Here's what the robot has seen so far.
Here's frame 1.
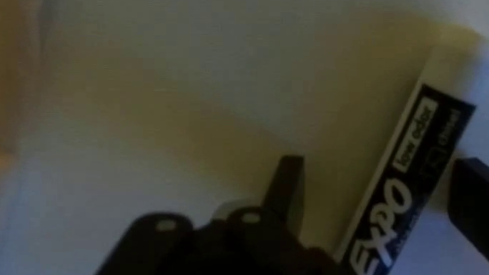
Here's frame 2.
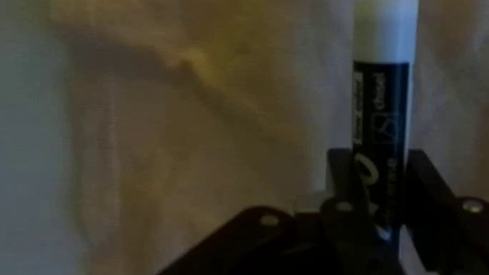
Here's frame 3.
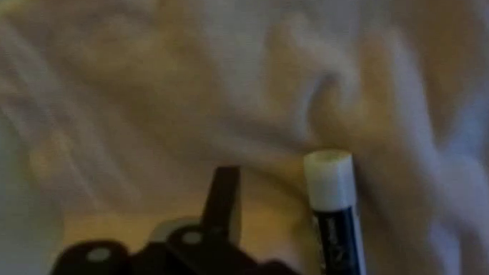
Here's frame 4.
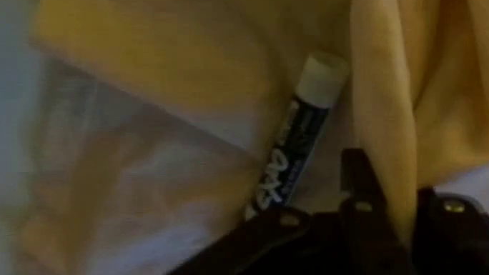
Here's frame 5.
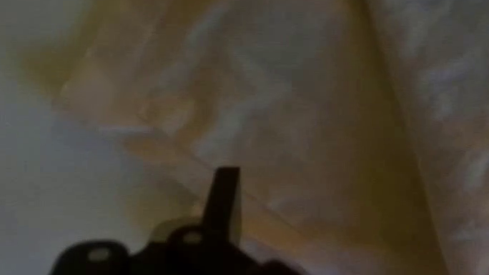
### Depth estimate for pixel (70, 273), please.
Roughly 10.5 centimetres.

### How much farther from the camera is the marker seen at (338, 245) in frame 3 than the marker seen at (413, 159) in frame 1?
6.4 centimetres.

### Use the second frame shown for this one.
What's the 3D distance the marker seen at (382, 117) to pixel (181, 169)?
Roughly 11.4 centimetres.

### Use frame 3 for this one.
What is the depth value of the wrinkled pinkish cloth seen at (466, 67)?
Roughly 18.5 centimetres.

